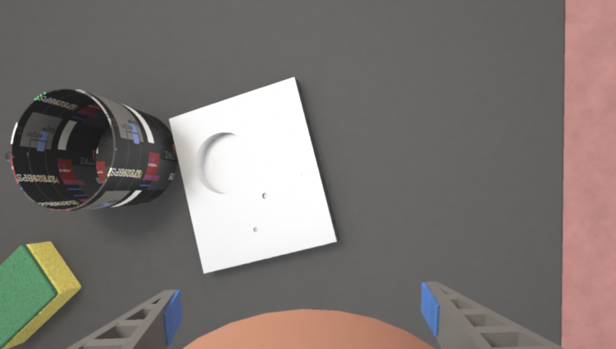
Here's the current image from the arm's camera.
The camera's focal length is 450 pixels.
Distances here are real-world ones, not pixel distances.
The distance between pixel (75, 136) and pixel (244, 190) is 168 mm.
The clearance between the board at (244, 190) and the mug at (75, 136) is 7 mm.
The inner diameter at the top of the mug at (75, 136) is 92 mm.
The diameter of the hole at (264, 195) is 6 mm.
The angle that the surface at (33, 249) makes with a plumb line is 3°.
